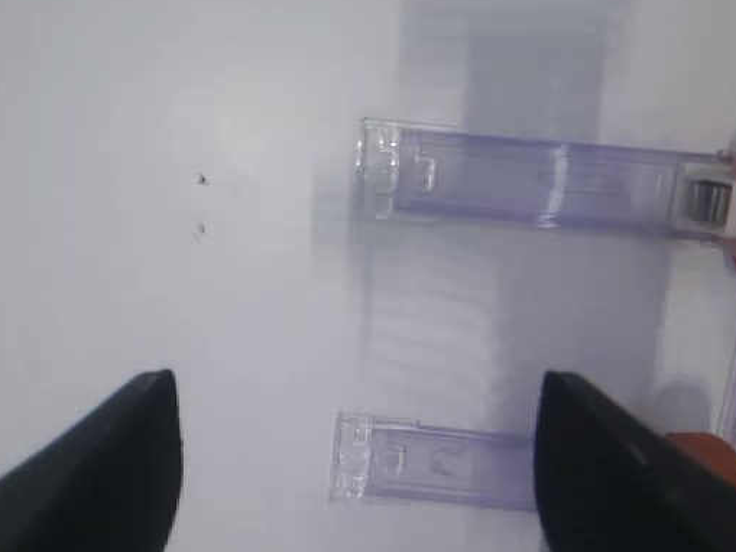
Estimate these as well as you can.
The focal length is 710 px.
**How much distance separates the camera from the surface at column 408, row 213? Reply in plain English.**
The depth is 11.4 inches.

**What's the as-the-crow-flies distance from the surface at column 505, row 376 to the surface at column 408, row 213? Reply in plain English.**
I get 3.2 inches.

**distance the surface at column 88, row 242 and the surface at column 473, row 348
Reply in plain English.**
I'd say 6.6 inches.

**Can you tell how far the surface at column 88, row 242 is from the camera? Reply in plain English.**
About 11.5 inches from the camera.

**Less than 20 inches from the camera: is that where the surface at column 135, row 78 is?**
Yes

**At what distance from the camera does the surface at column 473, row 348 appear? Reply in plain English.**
Maybe 11.9 inches.

